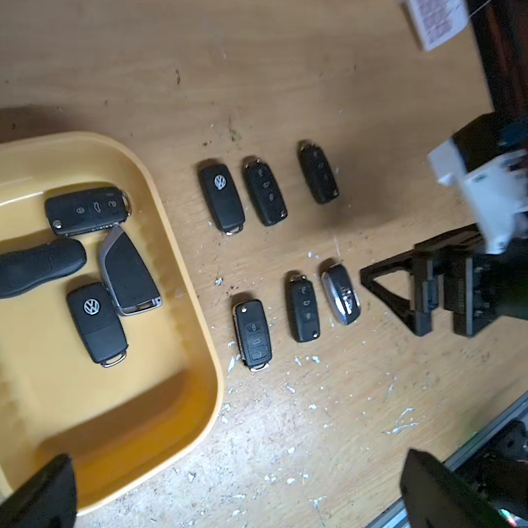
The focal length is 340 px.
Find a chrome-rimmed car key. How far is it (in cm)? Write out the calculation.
Pixel: (248, 312)
Endpoints: (246, 301), (259, 370)
Apparent span = sqrt((259 - 246)**2 + (370 - 301)**2) = 70 px
True span ~ 7.1 cm
Depth = focal length * true span / apparent span = 340 * 7.1 / 70 = 34.5 cm
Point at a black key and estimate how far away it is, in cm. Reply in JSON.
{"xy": [261, 183], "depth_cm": 37.5}
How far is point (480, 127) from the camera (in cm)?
24.6
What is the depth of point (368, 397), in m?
0.430
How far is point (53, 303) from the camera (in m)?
0.296
